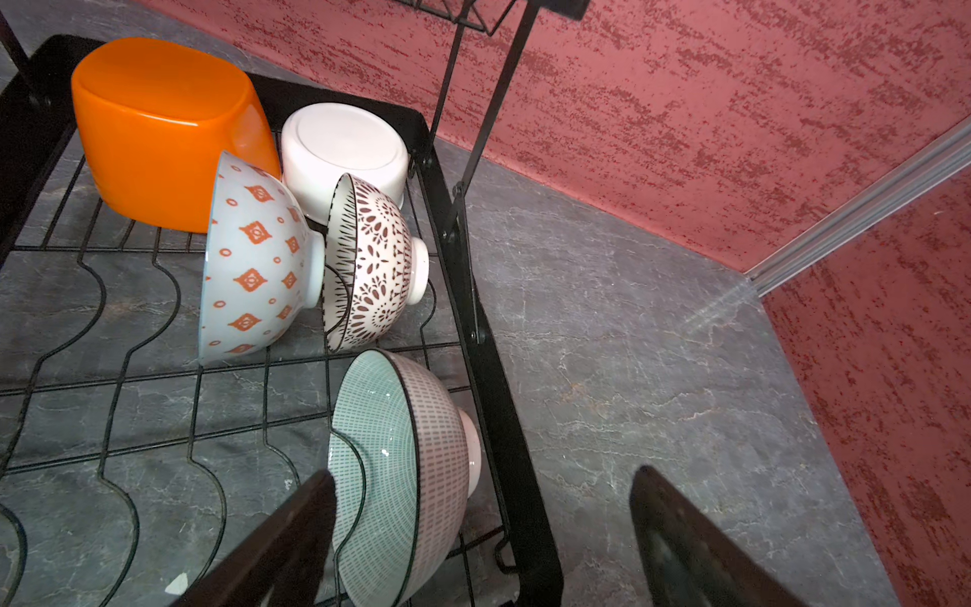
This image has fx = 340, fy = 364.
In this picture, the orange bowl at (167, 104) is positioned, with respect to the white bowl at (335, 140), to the left.
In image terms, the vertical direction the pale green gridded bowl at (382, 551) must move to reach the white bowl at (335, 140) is up.
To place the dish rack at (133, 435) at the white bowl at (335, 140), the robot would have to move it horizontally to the right in the image.
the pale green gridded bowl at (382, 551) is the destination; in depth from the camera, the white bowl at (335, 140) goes closer
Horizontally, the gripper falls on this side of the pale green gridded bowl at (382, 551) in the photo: right
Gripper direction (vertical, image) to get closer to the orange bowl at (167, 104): up.
